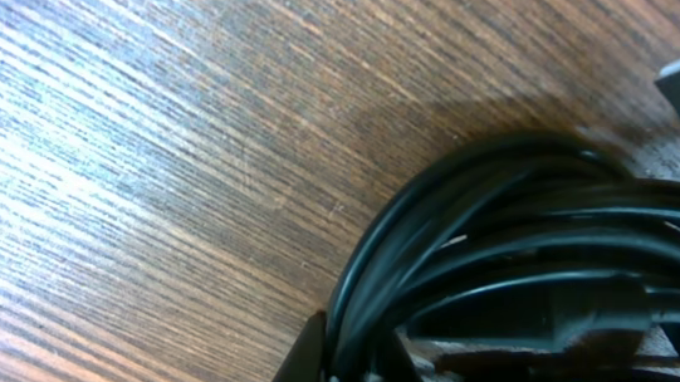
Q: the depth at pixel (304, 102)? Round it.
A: 8 centimeters.
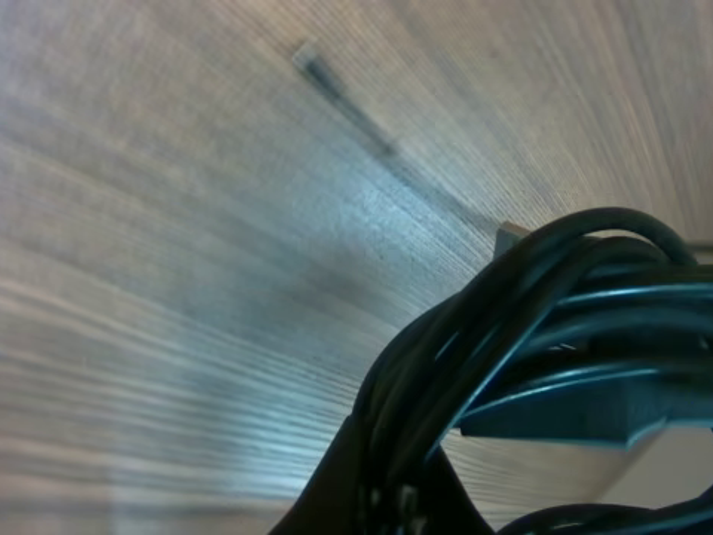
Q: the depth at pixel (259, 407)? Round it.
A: 31 centimeters.
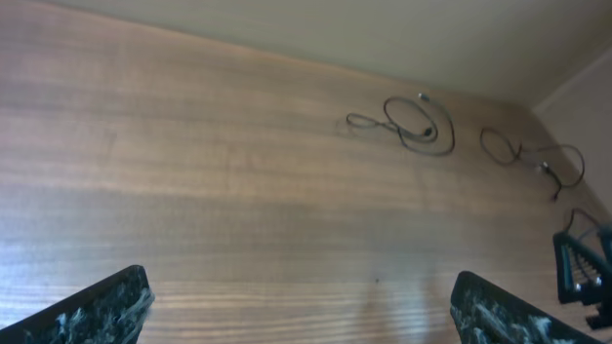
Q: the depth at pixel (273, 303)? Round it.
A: 40 centimeters.
